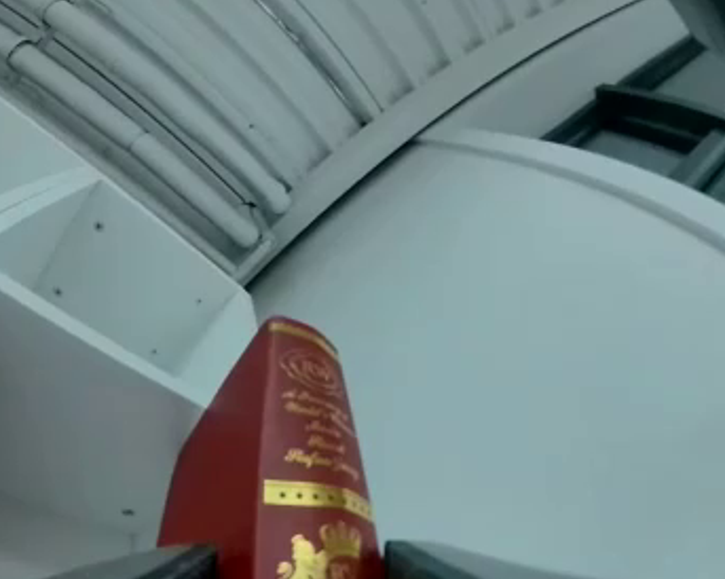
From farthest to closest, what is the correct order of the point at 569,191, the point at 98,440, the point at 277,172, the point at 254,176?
the point at 277,172, the point at 254,176, the point at 569,191, the point at 98,440

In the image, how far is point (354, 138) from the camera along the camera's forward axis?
4.751 ft

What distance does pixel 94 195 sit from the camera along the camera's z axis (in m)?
0.344

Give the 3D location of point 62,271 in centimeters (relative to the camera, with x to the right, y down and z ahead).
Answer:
(-42.7, -5.7, 35.3)

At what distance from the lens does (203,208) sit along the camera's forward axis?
3.151 ft

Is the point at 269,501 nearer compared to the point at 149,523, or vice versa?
the point at 269,501

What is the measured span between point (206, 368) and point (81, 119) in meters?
0.950

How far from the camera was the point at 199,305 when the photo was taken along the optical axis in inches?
18.45

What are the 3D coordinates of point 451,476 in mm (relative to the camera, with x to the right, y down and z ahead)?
(155, 289, 452)

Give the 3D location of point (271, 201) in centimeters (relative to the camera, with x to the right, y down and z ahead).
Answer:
(-28.8, -29.8, 105.0)

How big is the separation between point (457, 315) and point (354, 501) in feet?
2.024

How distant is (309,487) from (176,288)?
443 mm

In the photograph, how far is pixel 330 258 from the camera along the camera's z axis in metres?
1.137

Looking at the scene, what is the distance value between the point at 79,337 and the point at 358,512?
0.619ft

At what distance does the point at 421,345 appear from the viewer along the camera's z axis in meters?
0.676

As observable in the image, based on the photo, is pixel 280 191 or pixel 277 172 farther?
pixel 277 172

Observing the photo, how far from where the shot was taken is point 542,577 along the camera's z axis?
5.7cm

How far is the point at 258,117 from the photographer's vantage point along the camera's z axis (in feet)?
4.212

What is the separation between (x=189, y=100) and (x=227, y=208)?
0.347m

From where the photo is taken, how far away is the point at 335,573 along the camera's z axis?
0.078 meters

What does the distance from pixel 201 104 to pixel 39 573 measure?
1486 millimetres

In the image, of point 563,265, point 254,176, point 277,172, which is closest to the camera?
point 563,265

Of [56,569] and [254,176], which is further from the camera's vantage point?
[254,176]
